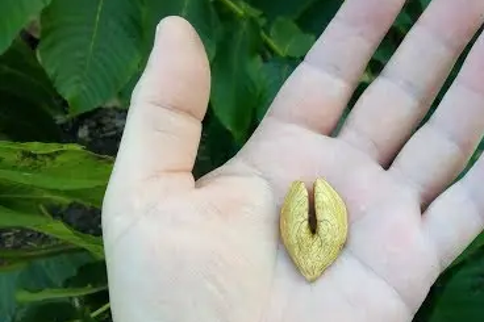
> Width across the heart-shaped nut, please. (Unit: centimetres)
My estimate is 2.5 cm.
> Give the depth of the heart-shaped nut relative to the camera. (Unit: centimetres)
About 49.8 cm from the camera.
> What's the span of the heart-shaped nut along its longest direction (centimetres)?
3.7 cm, roughly.
